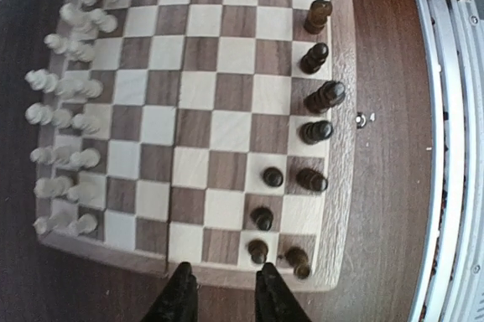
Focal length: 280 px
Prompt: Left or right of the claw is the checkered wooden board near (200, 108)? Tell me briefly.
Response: The checkered wooden board? left.

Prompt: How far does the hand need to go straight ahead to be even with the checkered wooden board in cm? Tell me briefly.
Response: Around 14.4 centimetres to go.

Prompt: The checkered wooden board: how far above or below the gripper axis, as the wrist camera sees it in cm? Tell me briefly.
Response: About 1.0 centimetres up.

